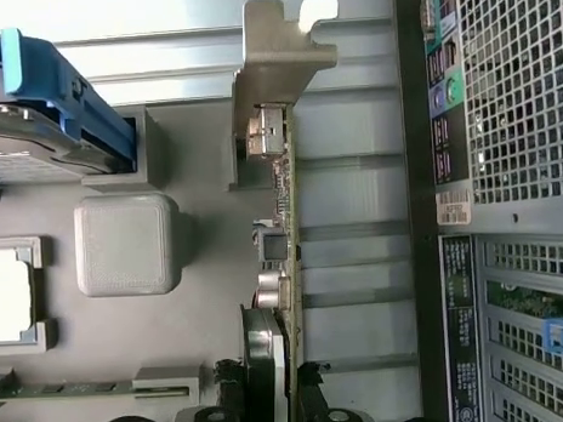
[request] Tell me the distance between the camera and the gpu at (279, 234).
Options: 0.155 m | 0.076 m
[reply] 0.155 m
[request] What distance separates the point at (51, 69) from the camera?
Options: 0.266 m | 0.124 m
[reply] 0.124 m
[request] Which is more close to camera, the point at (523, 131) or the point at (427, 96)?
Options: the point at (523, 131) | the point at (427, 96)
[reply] the point at (523, 131)
